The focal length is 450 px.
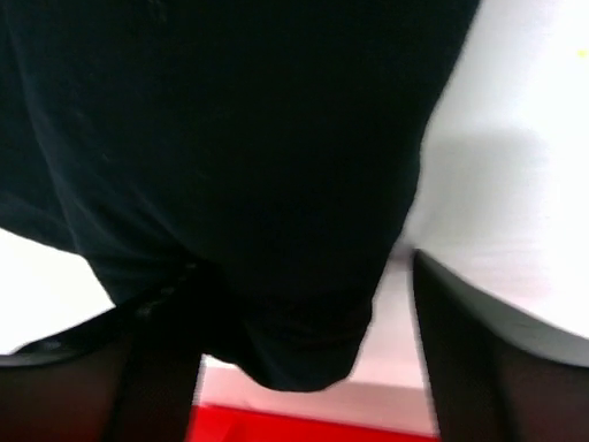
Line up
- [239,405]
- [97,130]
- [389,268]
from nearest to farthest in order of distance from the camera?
1. [97,130]
2. [389,268]
3. [239,405]

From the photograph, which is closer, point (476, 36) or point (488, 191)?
point (476, 36)

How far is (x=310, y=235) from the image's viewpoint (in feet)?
0.390

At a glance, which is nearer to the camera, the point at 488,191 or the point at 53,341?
the point at 53,341

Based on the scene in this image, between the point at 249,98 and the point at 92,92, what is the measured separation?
3.7 cm

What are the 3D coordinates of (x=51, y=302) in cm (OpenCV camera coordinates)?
(-13.5, 4.5, 25.7)

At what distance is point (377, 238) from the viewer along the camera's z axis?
122 millimetres

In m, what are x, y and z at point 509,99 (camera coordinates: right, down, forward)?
(0.052, -0.030, 0.106)

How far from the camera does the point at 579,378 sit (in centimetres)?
5.2

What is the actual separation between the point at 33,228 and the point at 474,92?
0.182 m

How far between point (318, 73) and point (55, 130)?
67mm

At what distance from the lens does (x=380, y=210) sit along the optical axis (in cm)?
11.7

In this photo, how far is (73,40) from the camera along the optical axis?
0.098 m

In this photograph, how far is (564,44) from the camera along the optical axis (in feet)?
0.312

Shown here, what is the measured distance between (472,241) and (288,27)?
0.085 meters

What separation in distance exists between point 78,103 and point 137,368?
0.063 meters

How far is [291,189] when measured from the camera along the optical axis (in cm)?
11.1

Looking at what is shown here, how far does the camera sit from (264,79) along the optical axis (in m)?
0.096

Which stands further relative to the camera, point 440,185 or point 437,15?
point 440,185

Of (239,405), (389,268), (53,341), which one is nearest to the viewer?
(53,341)

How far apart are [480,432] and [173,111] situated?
92 mm

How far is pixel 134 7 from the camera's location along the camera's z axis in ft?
0.298

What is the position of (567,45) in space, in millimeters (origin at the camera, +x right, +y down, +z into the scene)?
(61, -39, 95)
